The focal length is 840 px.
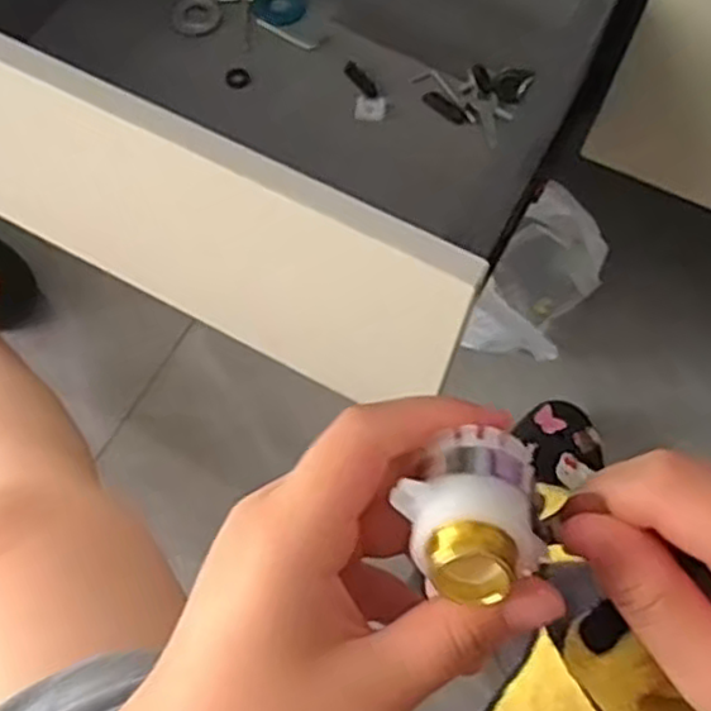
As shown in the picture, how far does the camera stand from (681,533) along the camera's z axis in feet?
0.68

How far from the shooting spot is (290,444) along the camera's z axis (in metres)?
0.83

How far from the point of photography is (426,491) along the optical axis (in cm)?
20.9

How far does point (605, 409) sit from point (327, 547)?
760 millimetres

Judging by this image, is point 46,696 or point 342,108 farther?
point 342,108

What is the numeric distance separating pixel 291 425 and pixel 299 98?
0.32 m

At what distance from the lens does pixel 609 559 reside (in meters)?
0.22

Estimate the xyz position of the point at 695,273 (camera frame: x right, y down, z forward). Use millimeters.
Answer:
(360, -86, 913)

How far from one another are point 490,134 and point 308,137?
0.478ft

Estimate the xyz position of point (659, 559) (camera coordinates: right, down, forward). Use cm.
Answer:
(7.6, 5.2, 21.5)

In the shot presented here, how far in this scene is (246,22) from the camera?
70.9 cm

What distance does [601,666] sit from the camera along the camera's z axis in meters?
0.23

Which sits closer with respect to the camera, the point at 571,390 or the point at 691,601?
the point at 691,601

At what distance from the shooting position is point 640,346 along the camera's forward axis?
91.9cm

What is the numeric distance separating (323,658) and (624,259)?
78.8cm

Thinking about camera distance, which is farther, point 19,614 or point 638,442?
point 638,442

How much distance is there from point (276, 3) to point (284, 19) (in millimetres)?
20

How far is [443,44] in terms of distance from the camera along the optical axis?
0.70m

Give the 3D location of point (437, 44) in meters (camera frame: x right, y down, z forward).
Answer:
(0.067, -0.259, 0.707)

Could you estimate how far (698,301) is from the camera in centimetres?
91.1

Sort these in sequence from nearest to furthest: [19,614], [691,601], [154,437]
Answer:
1. [691,601]
2. [19,614]
3. [154,437]

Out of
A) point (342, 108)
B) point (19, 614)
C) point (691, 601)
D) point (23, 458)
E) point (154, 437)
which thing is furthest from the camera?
point (154, 437)

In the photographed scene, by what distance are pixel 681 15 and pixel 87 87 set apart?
0.39 meters
